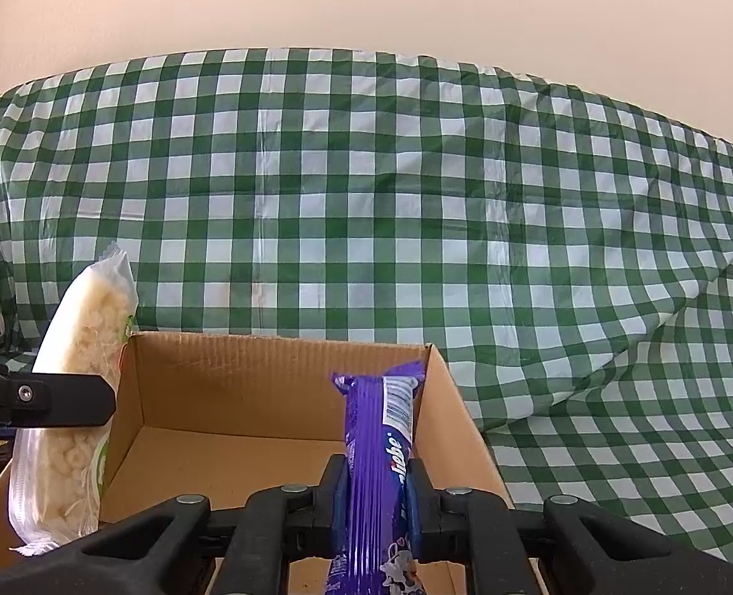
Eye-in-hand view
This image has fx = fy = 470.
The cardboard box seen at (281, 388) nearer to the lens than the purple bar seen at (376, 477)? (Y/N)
N
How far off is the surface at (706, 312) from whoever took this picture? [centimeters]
65.0
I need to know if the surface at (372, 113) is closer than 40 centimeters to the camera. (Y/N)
N
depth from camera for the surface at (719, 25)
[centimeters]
63.5
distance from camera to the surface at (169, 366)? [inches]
15.4
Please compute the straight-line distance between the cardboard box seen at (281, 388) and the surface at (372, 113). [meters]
0.380
